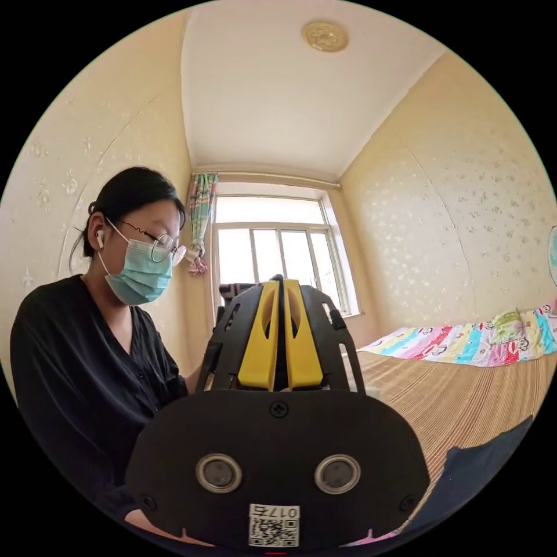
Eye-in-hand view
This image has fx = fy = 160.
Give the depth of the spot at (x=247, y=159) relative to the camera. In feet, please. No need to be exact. I'd say 8 feet.
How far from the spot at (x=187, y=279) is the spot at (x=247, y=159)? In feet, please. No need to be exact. I get 7 feet.
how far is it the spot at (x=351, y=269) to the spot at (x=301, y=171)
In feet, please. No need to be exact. The distance is about 7 feet.
